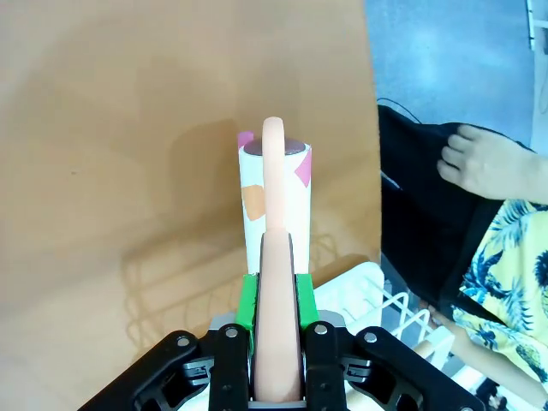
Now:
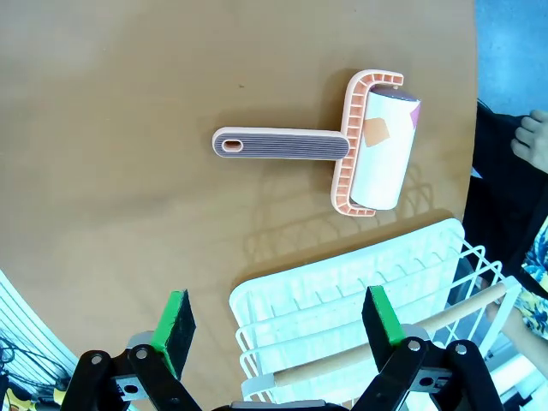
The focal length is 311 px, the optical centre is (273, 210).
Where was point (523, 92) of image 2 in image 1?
[447, 88]
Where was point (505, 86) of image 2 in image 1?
[428, 86]
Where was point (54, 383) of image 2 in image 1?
out of view
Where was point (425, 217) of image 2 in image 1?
[332, 267]
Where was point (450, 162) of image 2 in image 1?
[353, 204]
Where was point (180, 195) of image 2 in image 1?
[46, 294]
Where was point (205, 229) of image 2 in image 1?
[81, 323]
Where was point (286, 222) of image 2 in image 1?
[165, 305]
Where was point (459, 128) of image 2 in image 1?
[359, 164]
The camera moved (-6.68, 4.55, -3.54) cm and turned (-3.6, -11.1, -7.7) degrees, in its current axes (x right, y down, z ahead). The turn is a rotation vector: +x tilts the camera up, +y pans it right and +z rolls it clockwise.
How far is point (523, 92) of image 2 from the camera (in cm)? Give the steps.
Match in image 1: (447, 88)
Lens distortion: too large to triangulate
Depth by eye ≈ 123.0 cm
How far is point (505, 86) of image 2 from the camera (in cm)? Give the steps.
Match in image 1: (428, 86)
Lens distortion: too large to triangulate
Depth by eye ≈ 119.9 cm
